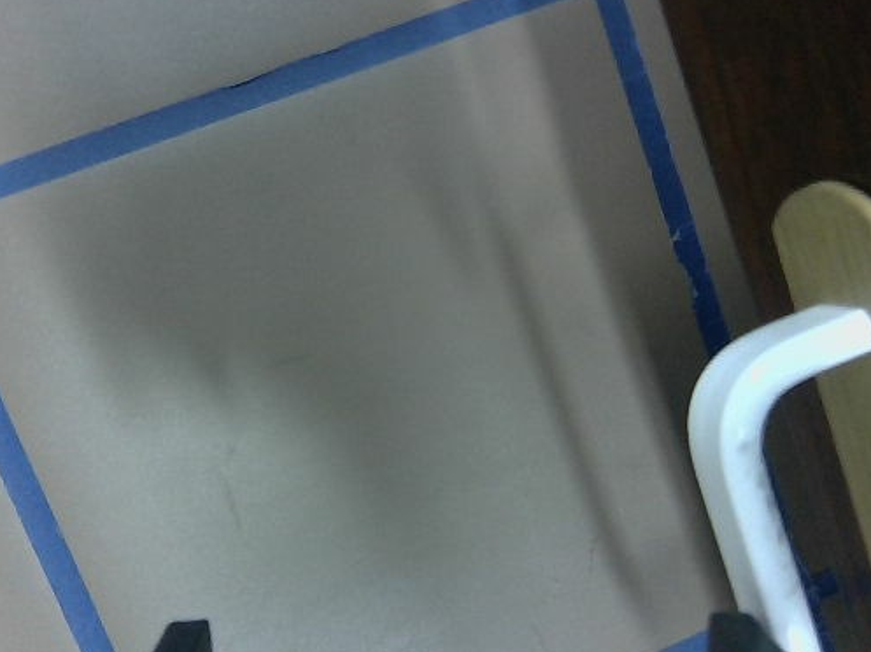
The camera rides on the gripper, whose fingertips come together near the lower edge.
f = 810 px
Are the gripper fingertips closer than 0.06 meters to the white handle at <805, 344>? no
